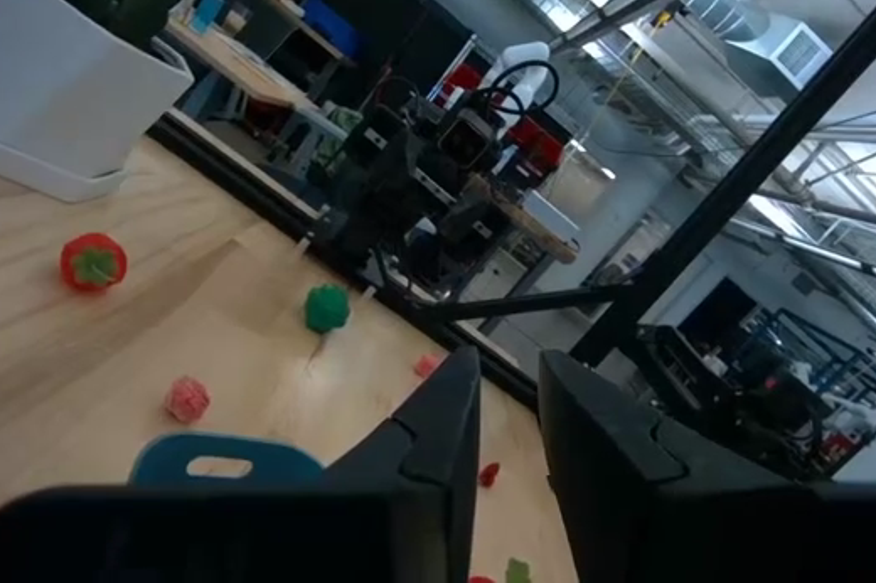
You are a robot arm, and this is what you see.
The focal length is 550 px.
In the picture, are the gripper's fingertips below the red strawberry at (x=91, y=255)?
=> Yes.
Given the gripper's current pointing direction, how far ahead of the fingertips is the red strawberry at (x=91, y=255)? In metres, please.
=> Approximately 0.258 m.
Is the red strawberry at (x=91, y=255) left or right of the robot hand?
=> The red strawberry at (x=91, y=255)? left.
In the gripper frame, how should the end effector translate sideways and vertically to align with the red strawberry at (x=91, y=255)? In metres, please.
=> It's 0.264 m to the left and 0.052 m down in the gripper's frame.
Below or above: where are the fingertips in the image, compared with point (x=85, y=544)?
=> The fingertips appear above point (x=85, y=544) in the image.
